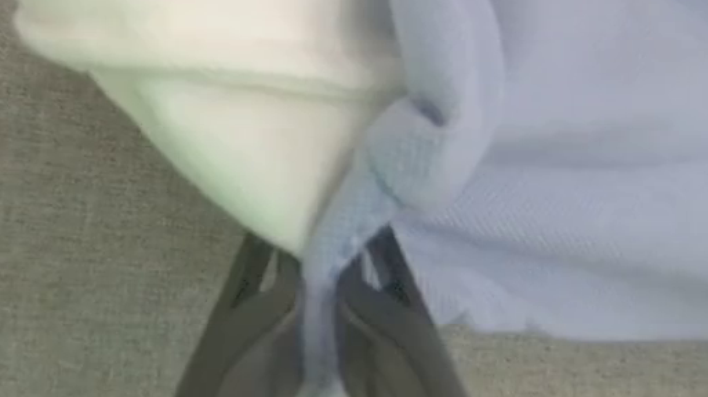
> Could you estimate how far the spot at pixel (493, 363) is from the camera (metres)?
I'd estimate 0.188 m.
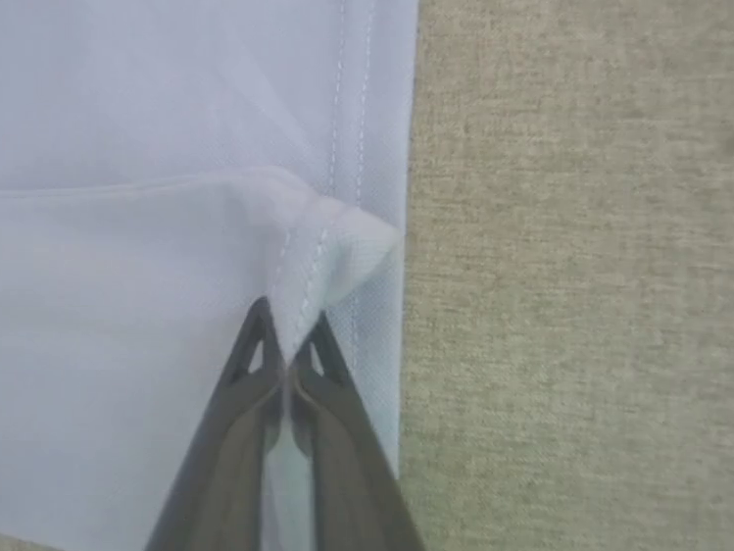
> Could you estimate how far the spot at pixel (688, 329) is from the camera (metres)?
I'd estimate 0.122 m.
